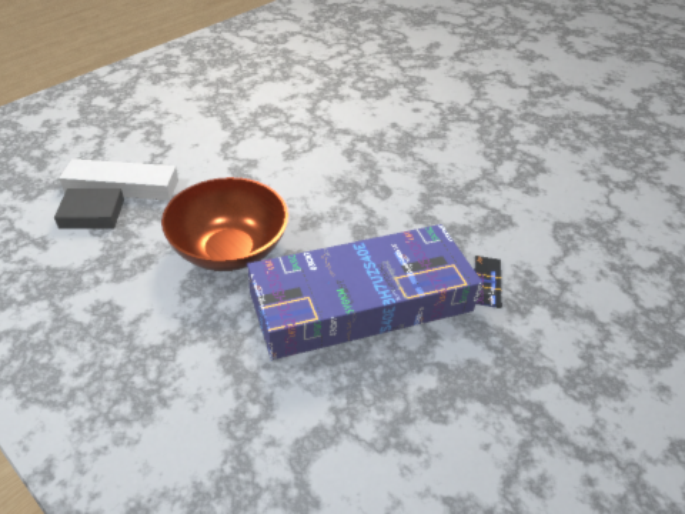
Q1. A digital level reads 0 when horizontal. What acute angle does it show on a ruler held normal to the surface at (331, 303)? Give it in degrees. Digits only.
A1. 90

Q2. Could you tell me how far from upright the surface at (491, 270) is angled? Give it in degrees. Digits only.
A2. 90

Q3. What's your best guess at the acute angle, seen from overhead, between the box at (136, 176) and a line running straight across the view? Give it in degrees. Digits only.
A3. 3

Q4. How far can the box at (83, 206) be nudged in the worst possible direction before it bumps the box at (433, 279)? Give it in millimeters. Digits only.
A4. 200

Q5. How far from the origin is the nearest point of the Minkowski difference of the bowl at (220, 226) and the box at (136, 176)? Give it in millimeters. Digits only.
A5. 54

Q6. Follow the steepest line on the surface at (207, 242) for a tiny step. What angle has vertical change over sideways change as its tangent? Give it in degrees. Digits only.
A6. 4

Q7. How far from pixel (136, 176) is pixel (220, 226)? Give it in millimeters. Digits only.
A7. 137

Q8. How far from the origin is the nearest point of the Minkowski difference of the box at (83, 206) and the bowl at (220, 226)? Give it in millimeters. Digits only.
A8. 81

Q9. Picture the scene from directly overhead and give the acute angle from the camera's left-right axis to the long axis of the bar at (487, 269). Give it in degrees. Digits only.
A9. 80

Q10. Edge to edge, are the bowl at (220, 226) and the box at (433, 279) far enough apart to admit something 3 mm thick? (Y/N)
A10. Y.

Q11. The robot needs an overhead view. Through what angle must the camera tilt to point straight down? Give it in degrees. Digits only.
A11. 45

